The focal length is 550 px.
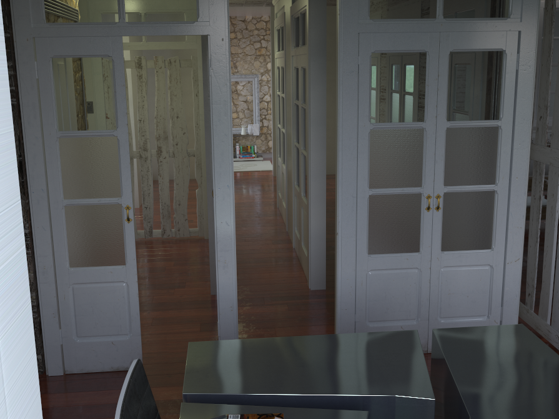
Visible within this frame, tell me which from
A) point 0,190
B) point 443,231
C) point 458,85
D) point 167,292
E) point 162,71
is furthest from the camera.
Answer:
point 162,71

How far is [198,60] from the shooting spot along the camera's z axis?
19.6 ft

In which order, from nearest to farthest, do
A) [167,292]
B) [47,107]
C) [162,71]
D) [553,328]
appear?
[47,107], [553,328], [167,292], [162,71]

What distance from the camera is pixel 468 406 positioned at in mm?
2260

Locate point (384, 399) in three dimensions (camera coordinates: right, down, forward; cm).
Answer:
(43, 78, 234)

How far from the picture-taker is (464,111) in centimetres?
357

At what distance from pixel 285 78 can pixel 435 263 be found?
3291mm

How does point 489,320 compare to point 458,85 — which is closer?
point 458,85

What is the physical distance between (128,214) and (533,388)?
240 cm

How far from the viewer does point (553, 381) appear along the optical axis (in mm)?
2430

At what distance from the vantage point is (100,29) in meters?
3.19

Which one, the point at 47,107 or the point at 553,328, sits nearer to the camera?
the point at 47,107

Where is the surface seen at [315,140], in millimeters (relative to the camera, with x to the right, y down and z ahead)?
(304, -593, 4703)

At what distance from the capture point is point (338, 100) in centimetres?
346

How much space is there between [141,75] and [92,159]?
288 centimetres

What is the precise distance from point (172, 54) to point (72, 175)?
21.1 ft

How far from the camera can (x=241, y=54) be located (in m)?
11.4

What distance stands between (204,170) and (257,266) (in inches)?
54.0

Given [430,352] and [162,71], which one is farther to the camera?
[162,71]

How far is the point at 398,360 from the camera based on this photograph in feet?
8.52

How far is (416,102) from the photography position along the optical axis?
352cm

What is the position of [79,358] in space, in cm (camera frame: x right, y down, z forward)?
(-132, 98, 371)

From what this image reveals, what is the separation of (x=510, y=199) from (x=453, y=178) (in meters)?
0.42
